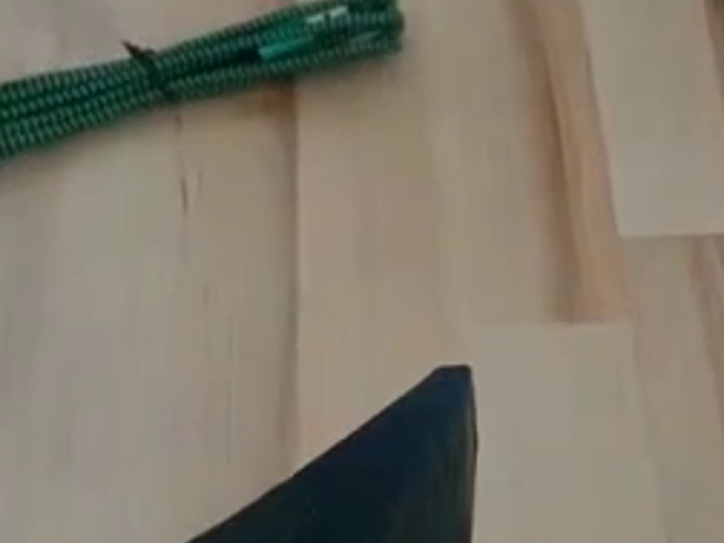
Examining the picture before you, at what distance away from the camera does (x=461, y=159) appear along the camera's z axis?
0.280 meters

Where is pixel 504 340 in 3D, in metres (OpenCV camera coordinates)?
(0.040, 0.019, 0.257)

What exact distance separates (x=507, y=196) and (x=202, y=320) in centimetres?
9.2

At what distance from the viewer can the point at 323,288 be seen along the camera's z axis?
10.47 inches

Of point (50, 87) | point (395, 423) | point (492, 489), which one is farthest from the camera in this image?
point (50, 87)

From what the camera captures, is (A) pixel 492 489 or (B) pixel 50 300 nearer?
(A) pixel 492 489

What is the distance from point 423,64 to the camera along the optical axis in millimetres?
295

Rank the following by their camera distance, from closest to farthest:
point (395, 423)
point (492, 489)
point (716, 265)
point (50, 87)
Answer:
point (395, 423) → point (492, 489) → point (716, 265) → point (50, 87)

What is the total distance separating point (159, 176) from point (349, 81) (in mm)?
63

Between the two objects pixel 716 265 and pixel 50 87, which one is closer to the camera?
pixel 716 265

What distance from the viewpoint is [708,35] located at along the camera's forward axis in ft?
0.971

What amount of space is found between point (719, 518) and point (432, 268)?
0.105m

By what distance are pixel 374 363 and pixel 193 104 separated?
98 mm

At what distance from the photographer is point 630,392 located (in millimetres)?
249

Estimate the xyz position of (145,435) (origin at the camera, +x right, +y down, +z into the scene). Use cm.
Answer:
(-5.3, 4.1, 25.2)

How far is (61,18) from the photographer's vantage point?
30.7 cm

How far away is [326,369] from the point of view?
10.11 inches

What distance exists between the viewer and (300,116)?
289mm

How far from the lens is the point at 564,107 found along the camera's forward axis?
28.6 cm

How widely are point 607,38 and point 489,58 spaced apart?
0.041 meters

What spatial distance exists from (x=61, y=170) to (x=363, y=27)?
0.095 metres

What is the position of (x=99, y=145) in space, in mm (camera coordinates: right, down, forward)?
(-73, -37, 288)
